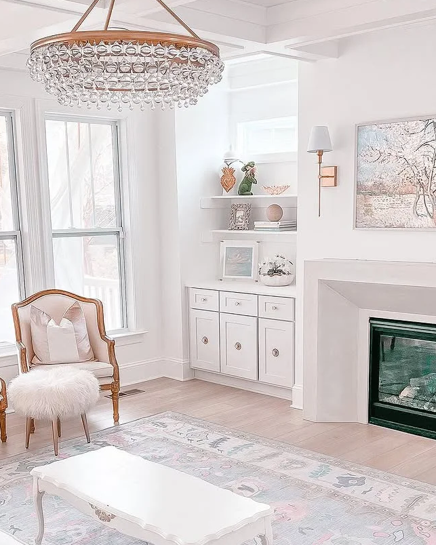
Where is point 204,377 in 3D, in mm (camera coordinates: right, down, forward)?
(-122, 948, 6469)

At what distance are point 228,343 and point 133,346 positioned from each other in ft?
2.98

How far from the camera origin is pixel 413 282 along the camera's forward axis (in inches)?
180

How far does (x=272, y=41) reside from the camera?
178 inches

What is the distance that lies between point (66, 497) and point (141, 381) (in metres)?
3.32

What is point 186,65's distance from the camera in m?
2.72

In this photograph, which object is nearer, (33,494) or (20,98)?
(33,494)

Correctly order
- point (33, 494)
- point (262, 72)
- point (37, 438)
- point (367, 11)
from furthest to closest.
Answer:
1. point (262, 72)
2. point (37, 438)
3. point (367, 11)
4. point (33, 494)

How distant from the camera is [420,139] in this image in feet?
15.4

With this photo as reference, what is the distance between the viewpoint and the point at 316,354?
201 inches

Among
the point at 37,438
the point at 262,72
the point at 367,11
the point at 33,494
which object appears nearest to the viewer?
the point at 33,494

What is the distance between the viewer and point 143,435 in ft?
16.2

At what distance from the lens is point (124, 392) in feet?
19.9

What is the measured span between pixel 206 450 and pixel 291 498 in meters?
0.89

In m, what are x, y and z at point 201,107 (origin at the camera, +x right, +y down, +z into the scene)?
(-0.14, -1.46, 6.48)

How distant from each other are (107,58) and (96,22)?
167cm

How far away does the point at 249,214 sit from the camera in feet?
21.4

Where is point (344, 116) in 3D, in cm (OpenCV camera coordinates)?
(89, -110, 513)

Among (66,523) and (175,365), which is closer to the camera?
(66,523)

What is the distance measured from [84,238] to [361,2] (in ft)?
10.1

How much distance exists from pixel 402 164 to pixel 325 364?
1484 mm

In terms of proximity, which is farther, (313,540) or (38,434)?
(38,434)

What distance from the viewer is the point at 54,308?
18.3ft
